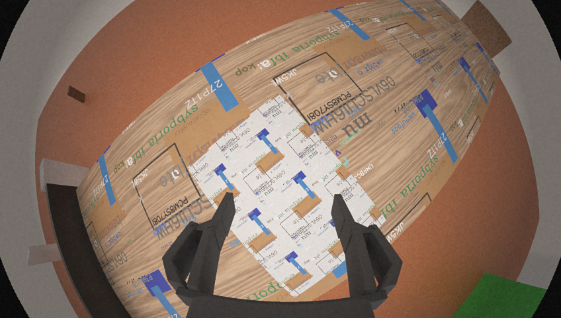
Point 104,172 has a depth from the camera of 30.2 centimeters.
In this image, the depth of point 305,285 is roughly 26.0 centimeters.
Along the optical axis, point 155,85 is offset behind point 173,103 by 106.8 centimeters.
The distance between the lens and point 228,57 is 33.7 centimeters.
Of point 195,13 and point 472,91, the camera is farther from point 195,13.
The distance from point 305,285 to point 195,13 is 257.4 centimeters.
